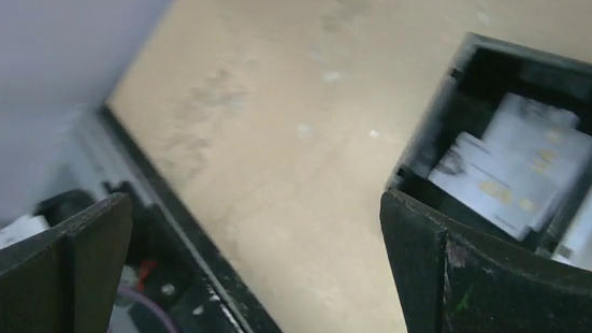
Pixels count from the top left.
end effector lateral offset to the thin credit card at pixel [497, 185] ... right: 21cm
the thin credit card at pixel [497, 185] depth along approach from the fingertips ... 12cm
